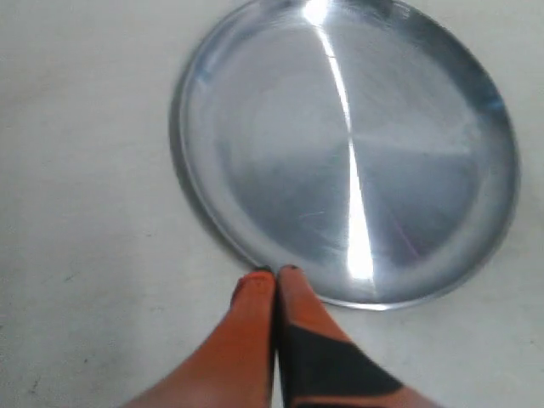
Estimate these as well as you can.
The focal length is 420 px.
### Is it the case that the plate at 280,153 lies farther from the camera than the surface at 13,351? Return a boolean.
true

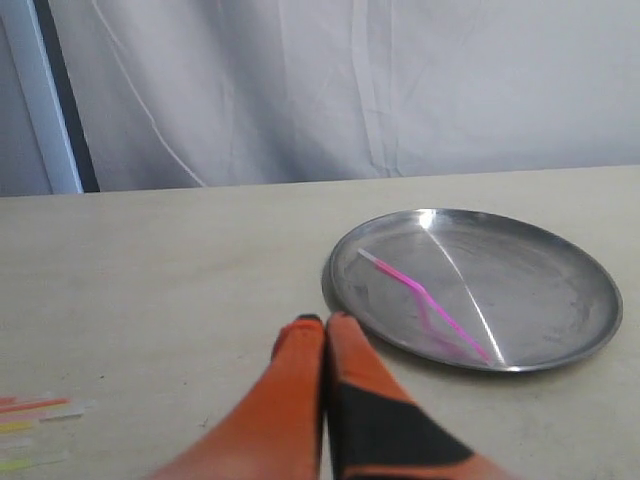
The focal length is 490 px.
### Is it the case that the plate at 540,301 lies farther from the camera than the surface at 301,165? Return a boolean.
false

